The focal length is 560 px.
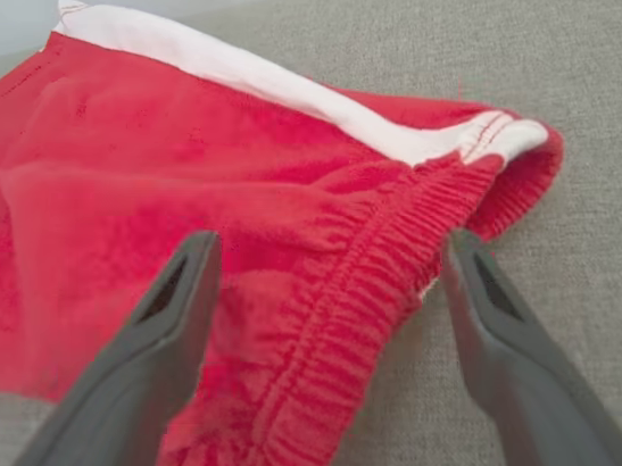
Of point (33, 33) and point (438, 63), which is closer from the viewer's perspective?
point (438, 63)

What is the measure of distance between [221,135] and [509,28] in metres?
0.125

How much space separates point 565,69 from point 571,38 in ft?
0.065

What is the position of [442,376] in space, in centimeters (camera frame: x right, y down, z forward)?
(3.3, 3.6, 14.2)

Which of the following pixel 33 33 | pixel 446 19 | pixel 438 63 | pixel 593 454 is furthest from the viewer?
pixel 33 33

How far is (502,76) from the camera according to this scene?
19.9 cm

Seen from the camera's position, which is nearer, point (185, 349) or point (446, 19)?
point (185, 349)

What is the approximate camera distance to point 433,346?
5.79 inches

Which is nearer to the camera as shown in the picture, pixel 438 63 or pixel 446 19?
pixel 438 63

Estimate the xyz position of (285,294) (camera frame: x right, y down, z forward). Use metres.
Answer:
(-0.006, 0.014, 0.129)

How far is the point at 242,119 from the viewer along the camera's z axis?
7.72 inches

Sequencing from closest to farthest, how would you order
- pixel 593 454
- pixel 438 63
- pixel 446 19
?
pixel 593 454
pixel 438 63
pixel 446 19

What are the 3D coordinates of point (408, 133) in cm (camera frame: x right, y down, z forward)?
(2.9, -3.0, 16.4)

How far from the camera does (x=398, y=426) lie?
0.139 metres

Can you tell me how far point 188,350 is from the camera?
0.088 meters

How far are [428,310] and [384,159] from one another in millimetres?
46

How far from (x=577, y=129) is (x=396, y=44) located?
8.9cm

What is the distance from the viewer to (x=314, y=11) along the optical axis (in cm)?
27.5

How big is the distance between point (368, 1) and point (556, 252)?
6.71 inches

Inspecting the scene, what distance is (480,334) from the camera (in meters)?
0.083

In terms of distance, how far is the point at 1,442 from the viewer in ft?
0.558

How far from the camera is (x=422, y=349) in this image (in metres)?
0.147
